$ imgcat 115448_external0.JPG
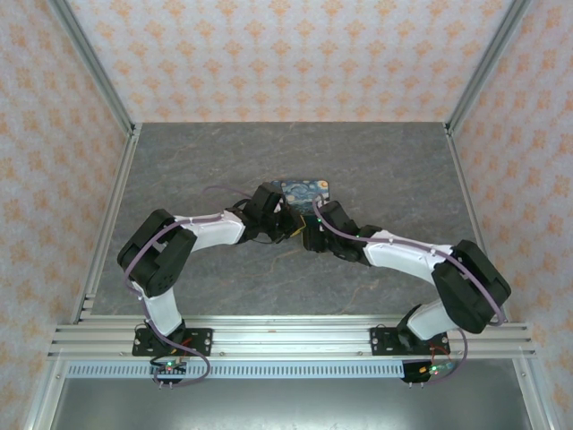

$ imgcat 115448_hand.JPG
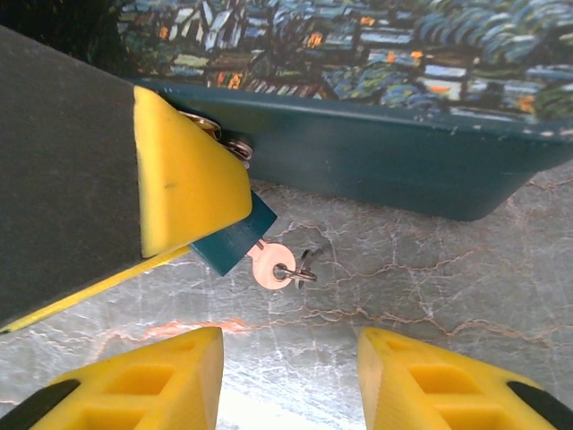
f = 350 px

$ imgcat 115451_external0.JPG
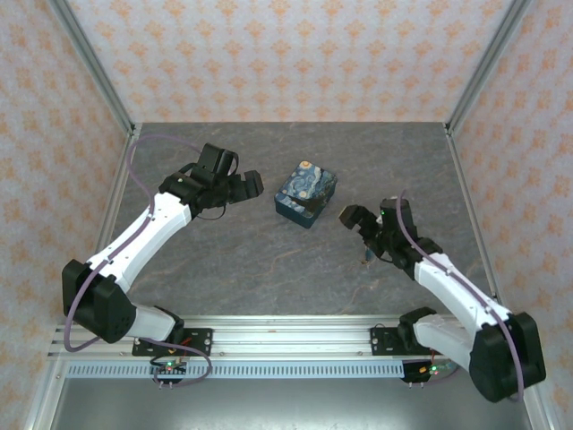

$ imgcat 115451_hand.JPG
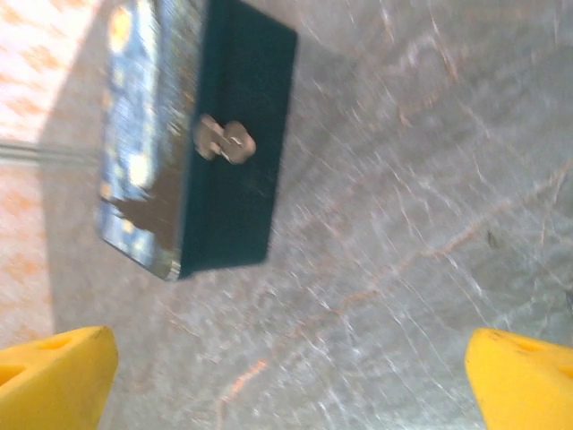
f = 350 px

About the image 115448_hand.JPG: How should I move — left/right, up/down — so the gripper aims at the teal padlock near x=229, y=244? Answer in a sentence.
In the wrist camera view, aligning the jaws with the teal padlock near x=229, y=244 takes a move of 19 mm to the left and 18 mm up.

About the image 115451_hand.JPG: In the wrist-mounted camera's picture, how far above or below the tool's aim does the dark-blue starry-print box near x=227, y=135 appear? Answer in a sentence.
Relative to where the jaws point in the wrist view, the dark-blue starry-print box near x=227, y=135 is 23 mm up.

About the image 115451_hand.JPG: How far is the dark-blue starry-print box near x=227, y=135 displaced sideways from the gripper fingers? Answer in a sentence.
The lateral move that lines the hand up with the dark-blue starry-print box near x=227, y=135 is 37 mm to the left.

